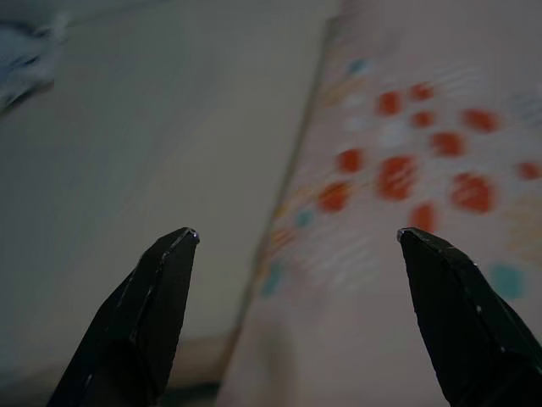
Prompt: Pick the nearer of the surface at [345, 132] and the surface at [82, 36].
Response: The surface at [345, 132].

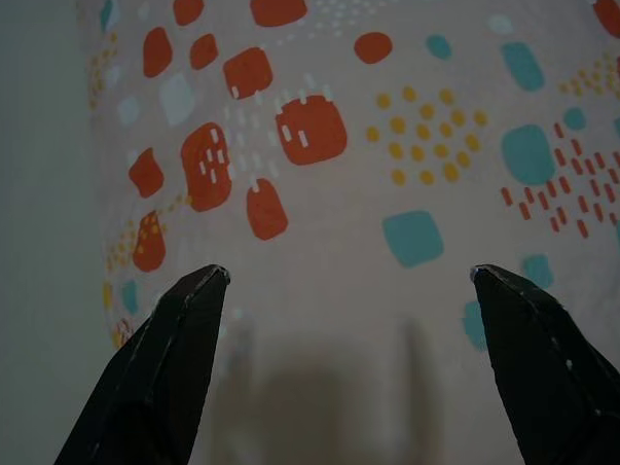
Prompt: Pick the nearer of the surface at [287, 145] and the surface at [536, 395].
Response: The surface at [536, 395].

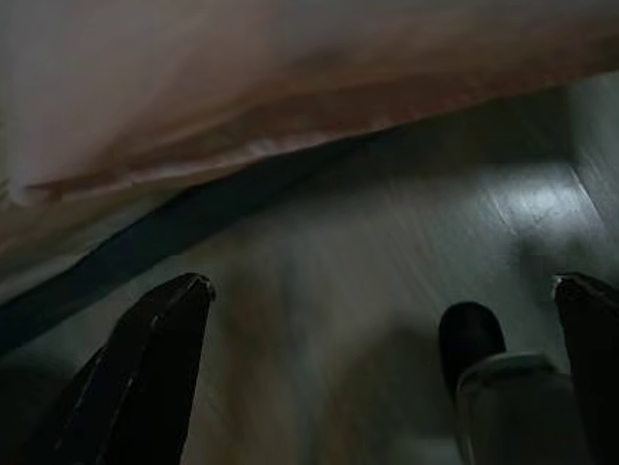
Prompt: Pick the nearer of the surface at [522, 282] and the surface at [262, 46].
Response: The surface at [262, 46].

